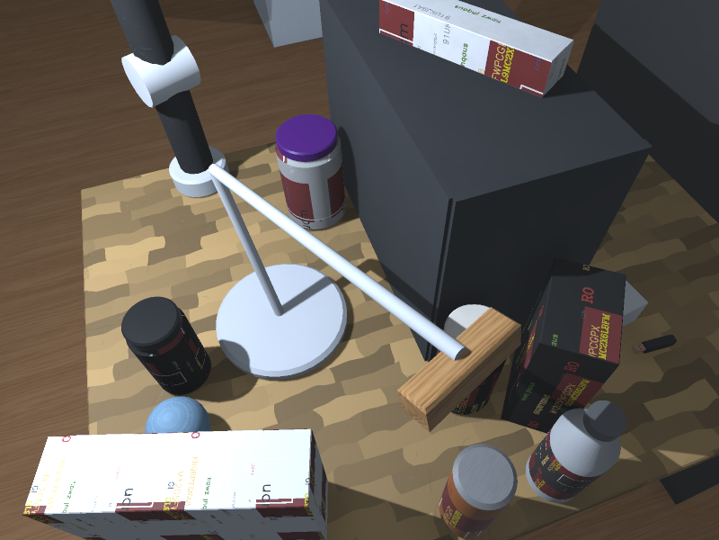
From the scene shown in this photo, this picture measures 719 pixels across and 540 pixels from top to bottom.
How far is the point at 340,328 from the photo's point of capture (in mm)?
649

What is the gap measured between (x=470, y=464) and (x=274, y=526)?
0.177 m

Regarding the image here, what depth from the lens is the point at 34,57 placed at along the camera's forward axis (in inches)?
86.82

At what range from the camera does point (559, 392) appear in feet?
1.645

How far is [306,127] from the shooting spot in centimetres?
68.1

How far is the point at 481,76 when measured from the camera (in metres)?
0.503

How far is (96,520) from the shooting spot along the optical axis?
41.7 cm

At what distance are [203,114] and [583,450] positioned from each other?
183.2cm

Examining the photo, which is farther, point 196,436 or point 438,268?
point 438,268

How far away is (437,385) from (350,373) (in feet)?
1.053

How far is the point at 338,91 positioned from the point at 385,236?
199 millimetres

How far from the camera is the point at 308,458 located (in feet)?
1.353

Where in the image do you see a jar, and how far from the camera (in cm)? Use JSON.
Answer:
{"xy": [311, 170], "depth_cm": 67.0}

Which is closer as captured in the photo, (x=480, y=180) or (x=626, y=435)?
(x=480, y=180)

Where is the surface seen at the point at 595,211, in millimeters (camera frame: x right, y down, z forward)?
(220, -55, 487)

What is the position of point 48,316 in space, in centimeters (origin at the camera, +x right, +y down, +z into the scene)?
(-85.2, 12.7, 143.4)

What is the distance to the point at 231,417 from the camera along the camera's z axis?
1.984 ft

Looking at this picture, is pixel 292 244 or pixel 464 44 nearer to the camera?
pixel 464 44
